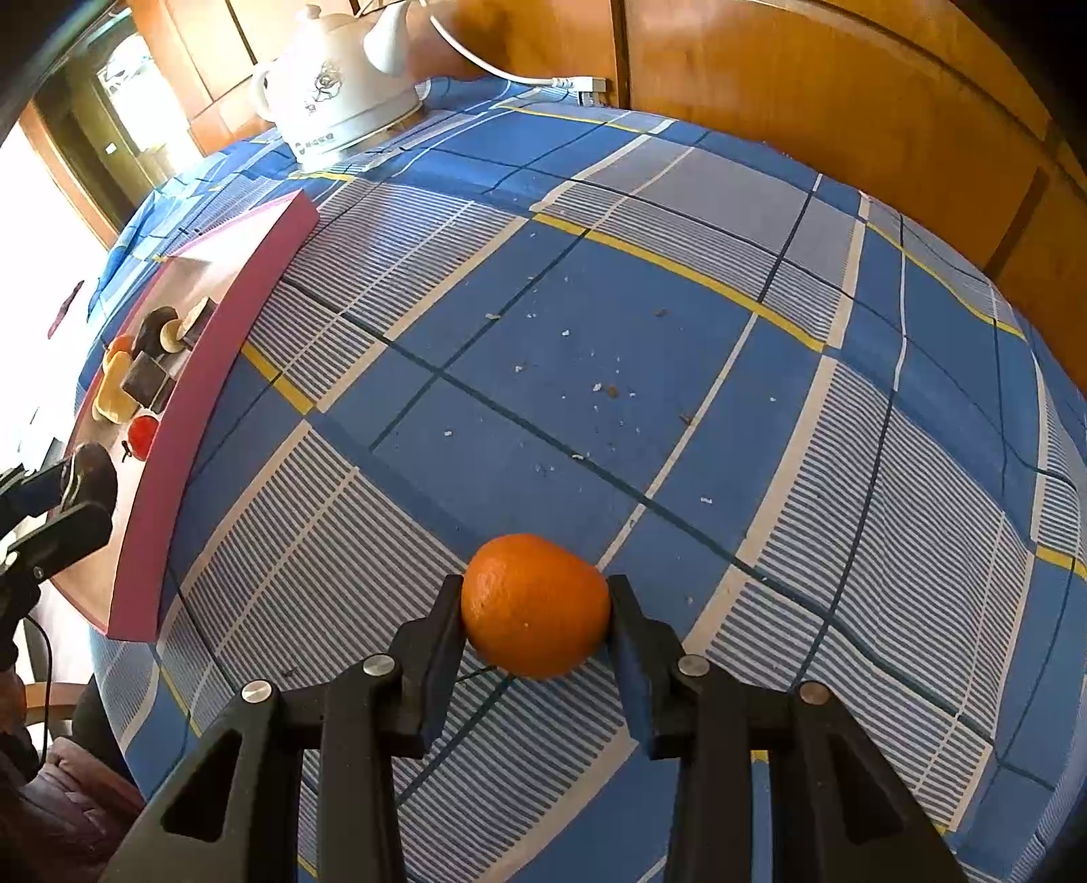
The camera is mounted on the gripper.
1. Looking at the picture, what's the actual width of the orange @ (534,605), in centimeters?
3.8 centimeters
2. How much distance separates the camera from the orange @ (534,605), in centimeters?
9.3 centimeters
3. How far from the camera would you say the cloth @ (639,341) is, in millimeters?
162 millimeters
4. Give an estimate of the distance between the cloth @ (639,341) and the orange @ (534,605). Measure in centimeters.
11.8 centimeters
